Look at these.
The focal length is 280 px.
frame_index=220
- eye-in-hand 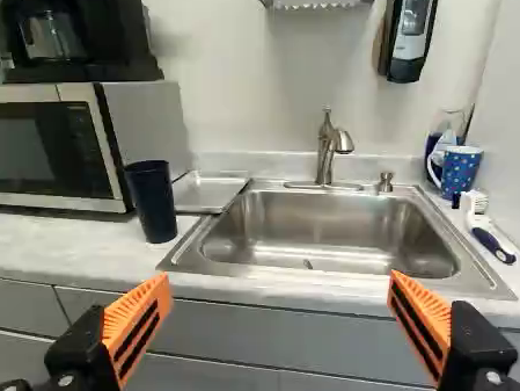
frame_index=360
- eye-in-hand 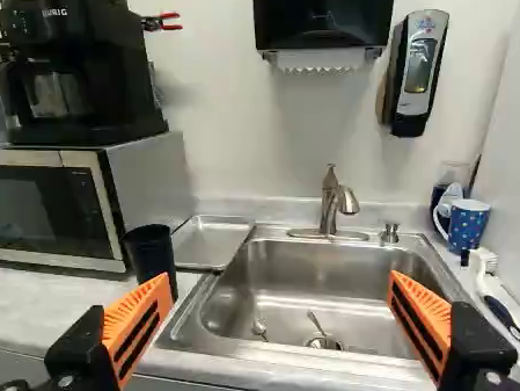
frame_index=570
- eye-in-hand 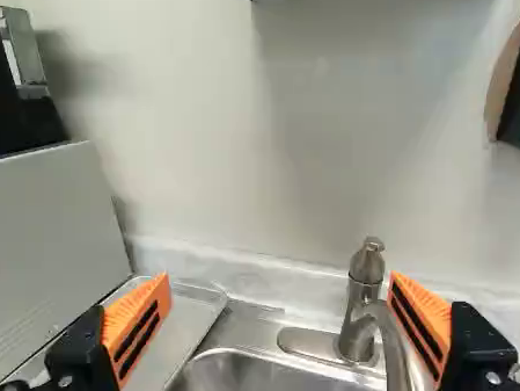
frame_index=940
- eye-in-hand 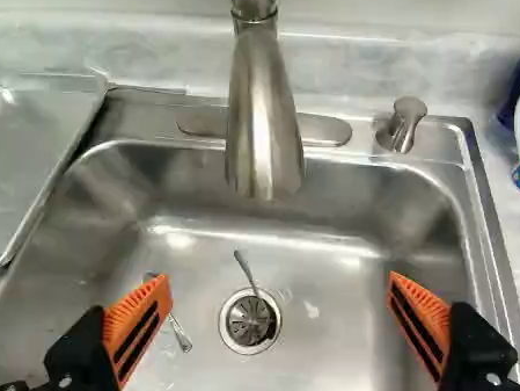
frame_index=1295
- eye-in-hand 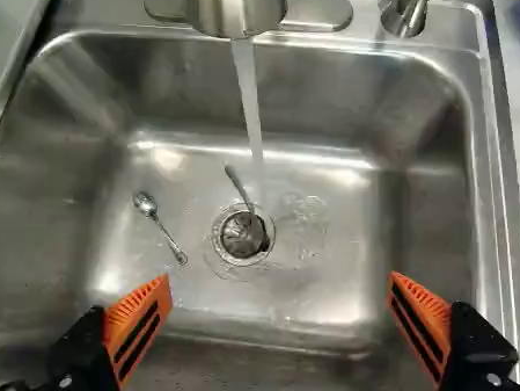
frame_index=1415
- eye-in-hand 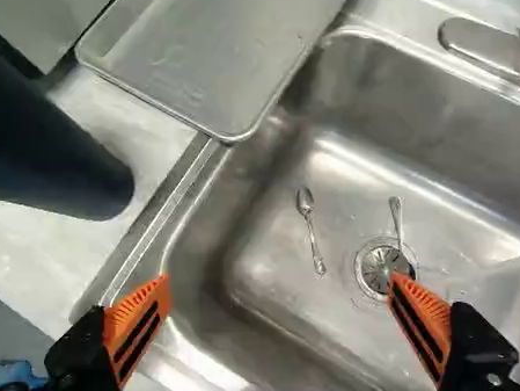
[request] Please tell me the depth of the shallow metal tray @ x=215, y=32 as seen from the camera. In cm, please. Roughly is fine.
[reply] Close to 36 cm.
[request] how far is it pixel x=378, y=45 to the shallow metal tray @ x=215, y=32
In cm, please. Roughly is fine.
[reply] ~20 cm
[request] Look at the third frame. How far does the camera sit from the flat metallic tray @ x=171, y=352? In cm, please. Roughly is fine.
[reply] The depth is 45 cm.
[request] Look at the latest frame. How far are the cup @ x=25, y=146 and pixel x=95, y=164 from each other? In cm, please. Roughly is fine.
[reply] Just about 6 cm.
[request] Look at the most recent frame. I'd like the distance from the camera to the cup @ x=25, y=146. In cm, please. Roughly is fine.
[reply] Depth: 18 cm.
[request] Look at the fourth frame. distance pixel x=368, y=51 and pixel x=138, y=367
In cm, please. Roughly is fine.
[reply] Looks like 60 cm.
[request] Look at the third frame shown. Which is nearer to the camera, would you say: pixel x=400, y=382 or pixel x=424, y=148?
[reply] The nearer one is pixel x=400, y=382.
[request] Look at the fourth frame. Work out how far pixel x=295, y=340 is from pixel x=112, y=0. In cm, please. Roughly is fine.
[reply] About 59 cm apart.
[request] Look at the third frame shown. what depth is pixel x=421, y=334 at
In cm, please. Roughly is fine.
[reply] Pixel x=421, y=334 sits about 13 cm away.
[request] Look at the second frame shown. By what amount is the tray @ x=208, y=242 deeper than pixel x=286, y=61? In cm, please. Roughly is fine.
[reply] 20 cm.
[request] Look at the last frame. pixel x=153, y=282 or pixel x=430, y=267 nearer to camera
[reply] Pixel x=153, y=282, it seems.
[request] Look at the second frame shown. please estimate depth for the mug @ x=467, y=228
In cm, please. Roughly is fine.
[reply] That's 68 cm.
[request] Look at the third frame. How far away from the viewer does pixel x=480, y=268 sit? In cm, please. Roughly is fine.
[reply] Approximately 41 cm.
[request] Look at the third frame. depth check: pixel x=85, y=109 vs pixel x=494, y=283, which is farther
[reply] It's pixel x=85, y=109.
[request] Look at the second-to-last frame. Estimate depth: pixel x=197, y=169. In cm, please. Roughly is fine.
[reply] I'd say 53 cm.
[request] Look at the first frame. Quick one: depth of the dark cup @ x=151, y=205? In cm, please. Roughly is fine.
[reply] It's 58 cm away.
